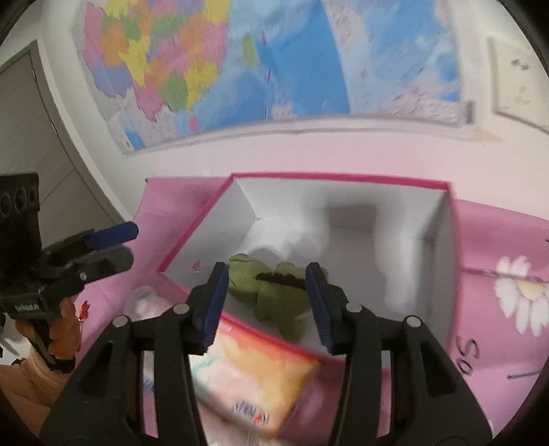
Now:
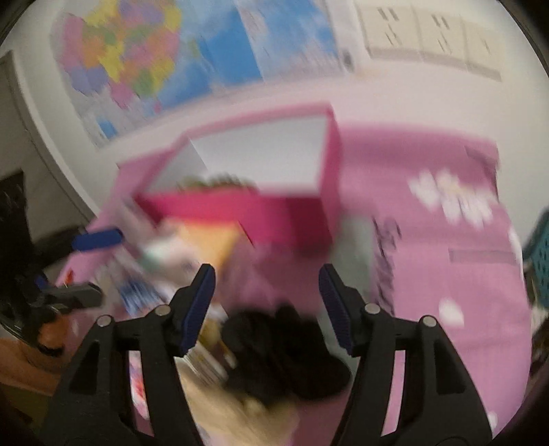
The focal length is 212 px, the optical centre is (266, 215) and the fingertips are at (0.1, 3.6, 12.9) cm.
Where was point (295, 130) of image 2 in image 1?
[394, 201]
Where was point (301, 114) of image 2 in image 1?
[408, 184]
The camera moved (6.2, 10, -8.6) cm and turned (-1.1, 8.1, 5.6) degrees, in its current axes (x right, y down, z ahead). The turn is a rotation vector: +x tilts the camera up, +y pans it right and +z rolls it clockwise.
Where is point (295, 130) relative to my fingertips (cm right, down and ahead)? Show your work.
Match in image 1: (394, 201)
Lens distortion: too large to triangulate
Estimated depth ≈ 30.7 cm
Right of the camera ≈ 4.5 cm
Down from the camera ≈ -13.1 cm
Offset = (right, down, depth) - fingertips = (4.5, -13.1, 30.7) - (0.1, 3.6, 12.9) = (4.4, -16.7, 17.8) cm
Would the fingertips close on that exact spot? no
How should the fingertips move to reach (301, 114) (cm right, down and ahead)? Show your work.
Match in image 1: (408, 184)
Lens distortion: too large to triangulate
Estimated depth ≈ 28.1 cm
Right of the camera ≈ 5.0 cm
Down from the camera ≈ -14.7 cm
Offset = (right, down, depth) - fingertips = (5.0, -14.7, 28.1) - (0.1, 3.6, 12.9) = (4.9, -18.3, 15.2) cm
Would the fingertips close on that exact spot? no
